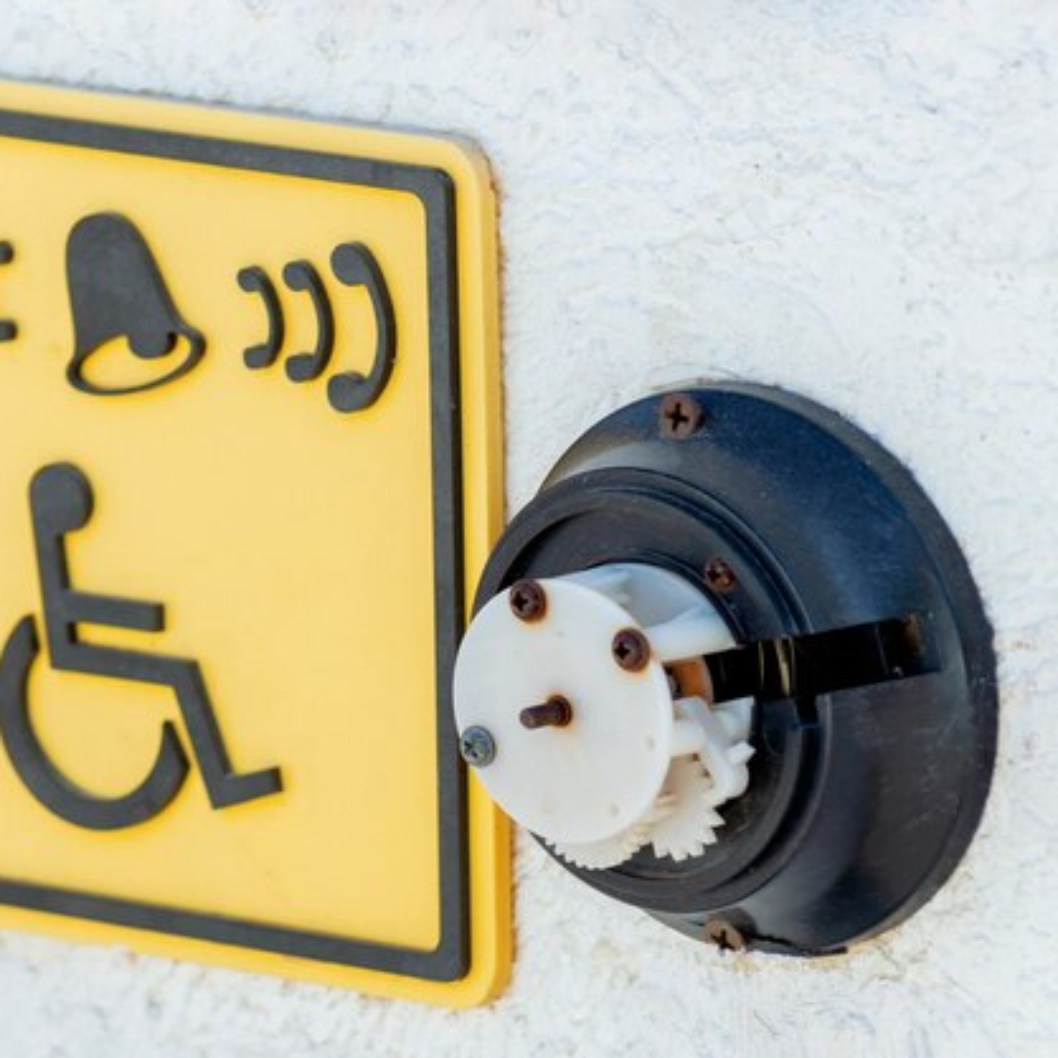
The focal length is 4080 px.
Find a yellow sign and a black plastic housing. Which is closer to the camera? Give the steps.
Yellow sign: pixel (143, 521), depth ≈ 75.7 cm
Black plastic housing: pixel (792, 572), depth ≈ 65.8 cm
Comparison: 65.8 < 75.7
Closer to the camera: black plastic housing
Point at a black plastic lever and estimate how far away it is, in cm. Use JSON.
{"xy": [823, 660], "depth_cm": 65.4}
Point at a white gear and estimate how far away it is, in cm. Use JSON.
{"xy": [610, 719], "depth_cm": 65.2}
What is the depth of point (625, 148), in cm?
69.7
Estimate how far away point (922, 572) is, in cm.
66.3
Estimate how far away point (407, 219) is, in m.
0.72
